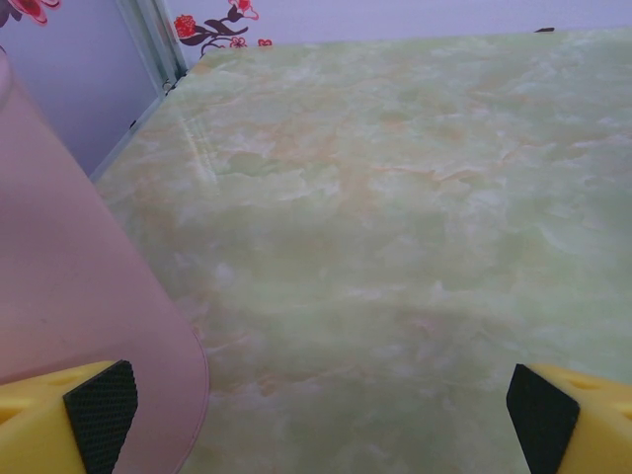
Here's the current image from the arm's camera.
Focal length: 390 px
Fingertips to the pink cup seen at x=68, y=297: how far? Roughly 64 mm.
